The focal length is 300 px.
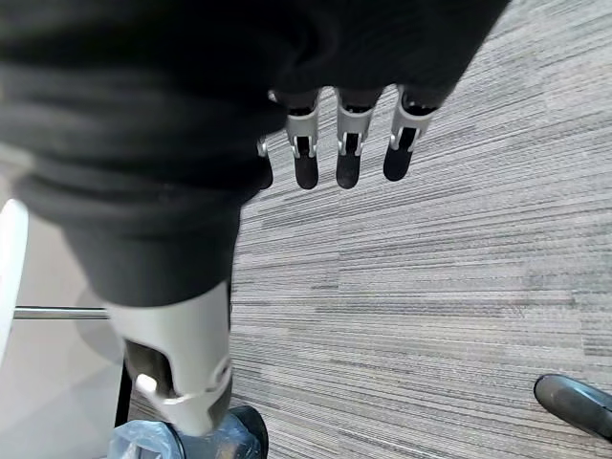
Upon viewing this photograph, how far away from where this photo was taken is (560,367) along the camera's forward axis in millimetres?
477

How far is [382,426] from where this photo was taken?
0.62 metres

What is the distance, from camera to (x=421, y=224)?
64.0 cm

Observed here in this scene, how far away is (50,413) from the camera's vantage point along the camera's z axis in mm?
1079

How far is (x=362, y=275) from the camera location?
70.6cm

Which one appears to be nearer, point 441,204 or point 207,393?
point 207,393

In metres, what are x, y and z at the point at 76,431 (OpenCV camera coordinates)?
(-0.815, 0.709, 1.135)

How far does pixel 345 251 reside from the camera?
742 mm

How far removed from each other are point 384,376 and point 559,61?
68.3 centimetres

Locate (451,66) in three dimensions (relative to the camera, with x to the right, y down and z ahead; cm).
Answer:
(3.7, -4.1, 6.9)

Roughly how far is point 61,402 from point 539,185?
5.155 feet

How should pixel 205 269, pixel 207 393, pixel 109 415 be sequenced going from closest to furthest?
1. pixel 205 269
2. pixel 207 393
3. pixel 109 415

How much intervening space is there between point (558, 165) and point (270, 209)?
661 mm

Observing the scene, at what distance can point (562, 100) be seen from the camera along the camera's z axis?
20.91 inches

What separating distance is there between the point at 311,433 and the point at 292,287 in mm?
352

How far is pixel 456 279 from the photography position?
58.6 centimetres

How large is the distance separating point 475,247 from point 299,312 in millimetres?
434

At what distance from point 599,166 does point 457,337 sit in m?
0.37

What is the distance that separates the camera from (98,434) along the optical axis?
1193 mm

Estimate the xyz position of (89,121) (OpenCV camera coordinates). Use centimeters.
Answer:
(-3.0, -1.8, 4.4)

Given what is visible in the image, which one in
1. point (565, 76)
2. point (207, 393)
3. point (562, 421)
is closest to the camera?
point (207, 393)

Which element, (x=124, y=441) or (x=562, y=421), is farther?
(x=124, y=441)
